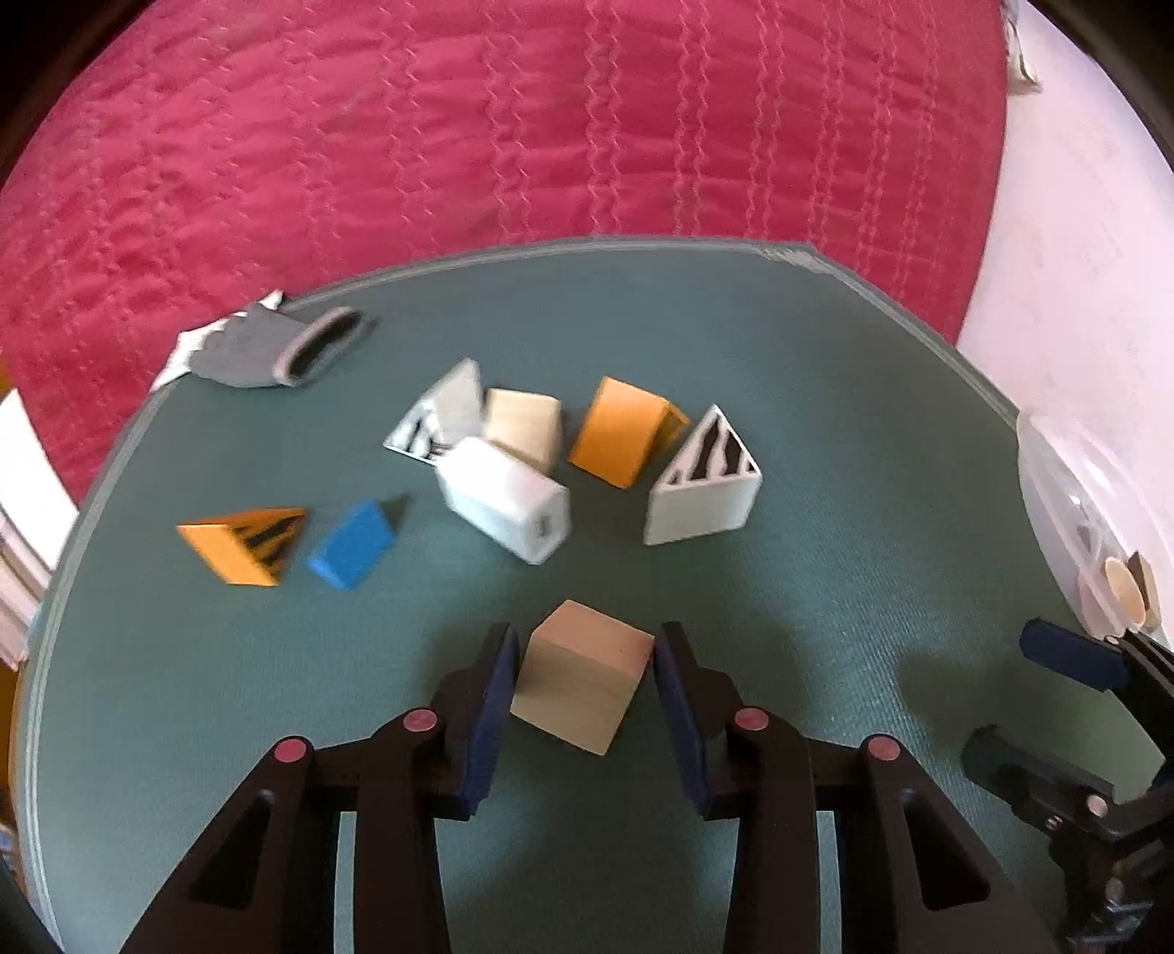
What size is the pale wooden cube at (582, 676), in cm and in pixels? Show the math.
Actual size ~ 2.9 cm
Endpoints: (526, 652), (631, 698)
Apparent size = sqrt((631 - 526)**2 + (698 - 652)**2) = 115 px
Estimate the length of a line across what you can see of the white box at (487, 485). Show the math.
Actual size ~ 5.4 cm
Endpoints: (442, 456), (565, 537)
Apparent size = sqrt((565 - 442)**2 + (537 - 456)**2) = 147 px
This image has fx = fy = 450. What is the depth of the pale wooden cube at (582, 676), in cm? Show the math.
Depth = focal length * actual size / apparent size = 450 * 2.9 / 115 = 11.3 cm
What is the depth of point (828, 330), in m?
0.299
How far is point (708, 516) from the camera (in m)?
0.162
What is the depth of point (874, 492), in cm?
18.8
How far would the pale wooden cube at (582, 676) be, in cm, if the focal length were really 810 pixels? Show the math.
Depth = focal length * actual size / apparent size = 810 * 2.9 / 115 = 20.4 cm
